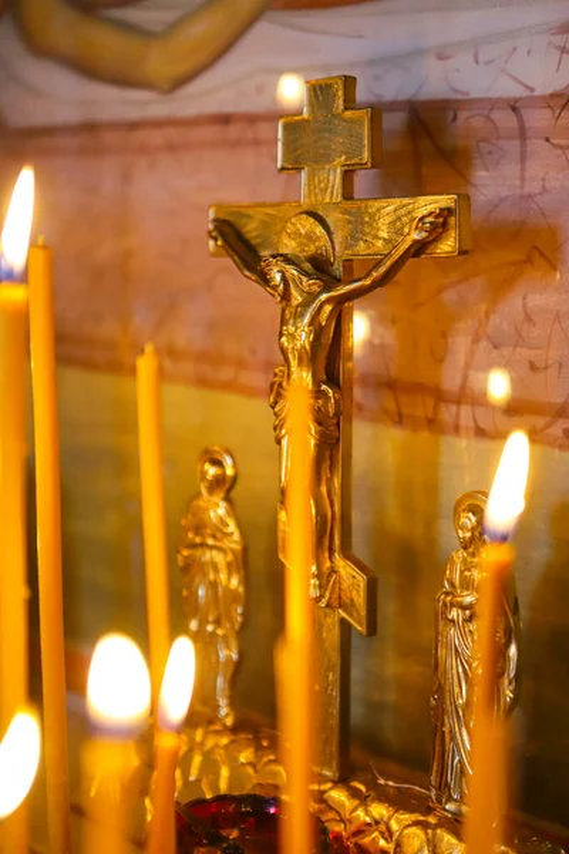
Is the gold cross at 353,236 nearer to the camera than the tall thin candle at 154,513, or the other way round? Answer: The tall thin candle
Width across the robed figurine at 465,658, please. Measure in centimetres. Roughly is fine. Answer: 3 centimetres
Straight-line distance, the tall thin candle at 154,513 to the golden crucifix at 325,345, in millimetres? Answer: 119 millimetres
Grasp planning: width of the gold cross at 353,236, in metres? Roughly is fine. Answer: 0.09 metres
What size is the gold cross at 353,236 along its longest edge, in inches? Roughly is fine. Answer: 10 inches
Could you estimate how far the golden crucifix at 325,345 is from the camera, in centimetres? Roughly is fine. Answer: 63 centimetres
